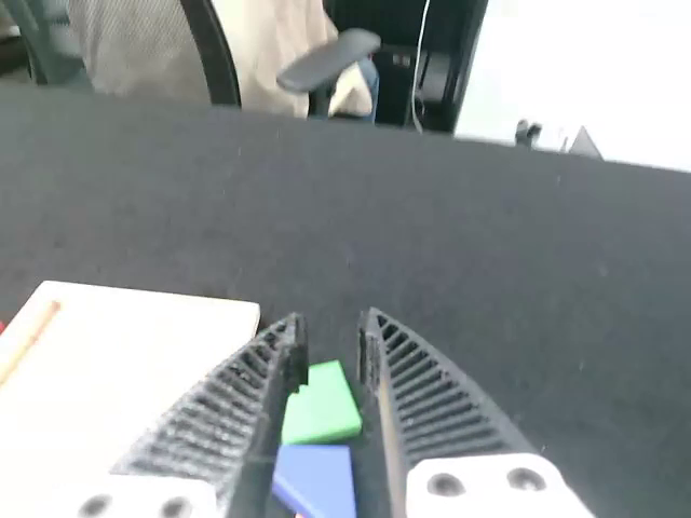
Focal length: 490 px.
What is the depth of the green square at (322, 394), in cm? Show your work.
Physical size ≈ 3.6 cm
Opposite edges: (322, 363), (322, 442)
Apparent size = 442 - 363 = 79 px
Distance = focal length * physical size / apparent size = 490 * 3.6 / 79 = 22.3 cm
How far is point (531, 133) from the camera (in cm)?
120.3
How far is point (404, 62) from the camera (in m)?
1.211
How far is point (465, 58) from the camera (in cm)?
122.9
